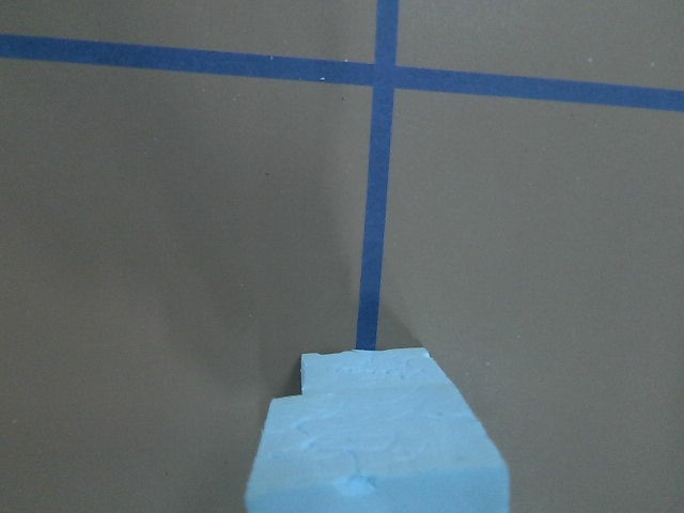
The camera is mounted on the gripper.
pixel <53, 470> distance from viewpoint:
0.23m.
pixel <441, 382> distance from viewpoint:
0.19m.
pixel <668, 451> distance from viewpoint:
0.26m.
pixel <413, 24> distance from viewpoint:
0.22m.
